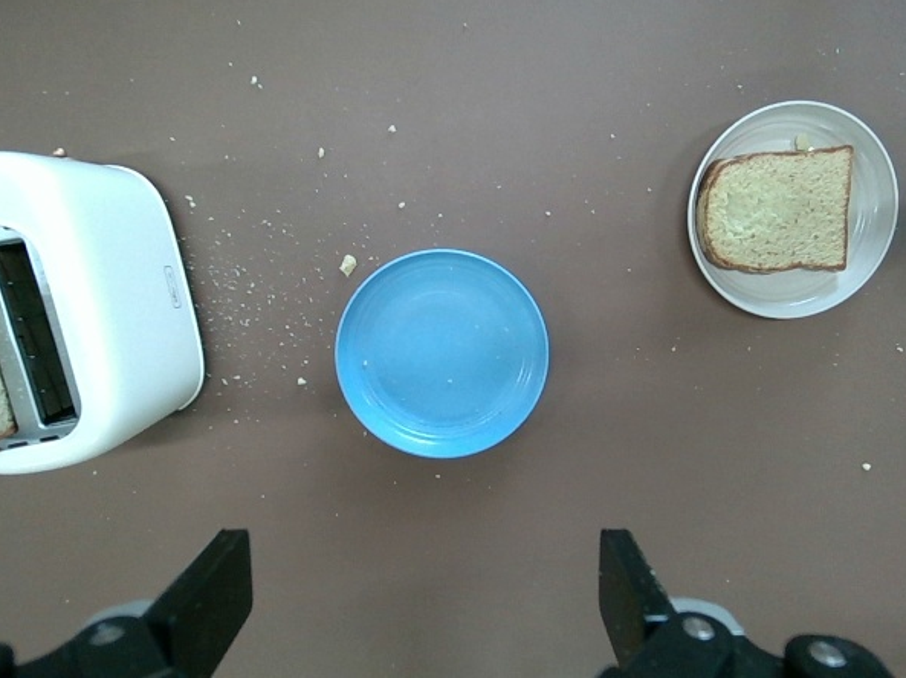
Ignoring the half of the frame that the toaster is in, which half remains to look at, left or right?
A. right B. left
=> A
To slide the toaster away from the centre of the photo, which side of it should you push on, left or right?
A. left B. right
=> B
